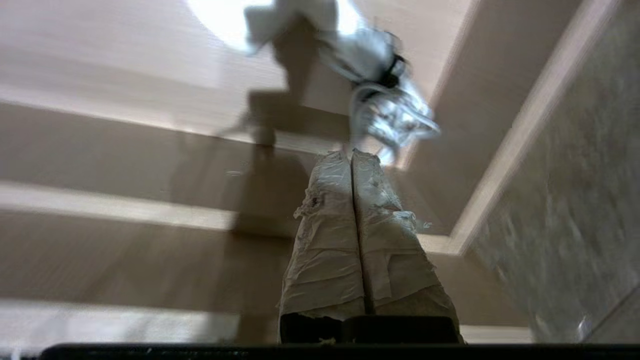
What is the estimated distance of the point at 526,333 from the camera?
31.7 cm

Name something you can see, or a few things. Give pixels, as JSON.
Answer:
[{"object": "cord", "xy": [390, 107]}]

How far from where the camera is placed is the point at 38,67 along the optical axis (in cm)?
26.5
